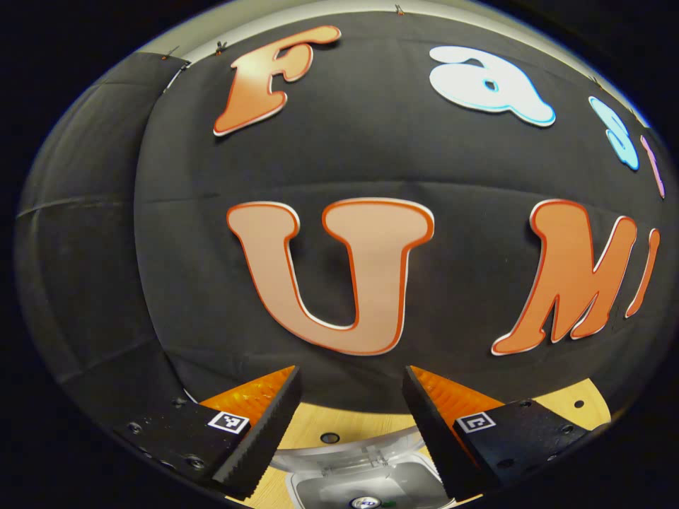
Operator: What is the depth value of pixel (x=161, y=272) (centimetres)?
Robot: 40.9 cm
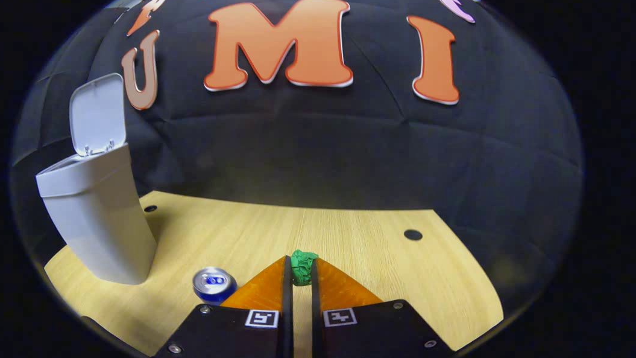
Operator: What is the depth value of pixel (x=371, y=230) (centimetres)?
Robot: 50.6 cm
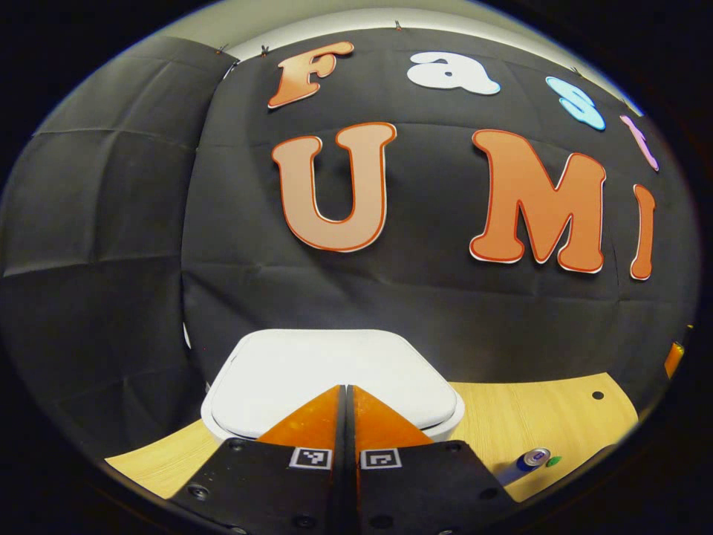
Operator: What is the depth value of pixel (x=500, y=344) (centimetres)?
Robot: 48.7 cm
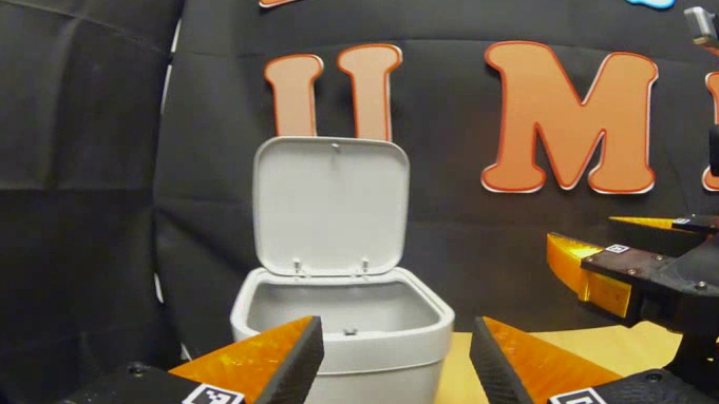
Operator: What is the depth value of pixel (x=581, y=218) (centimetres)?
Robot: 56.7 cm
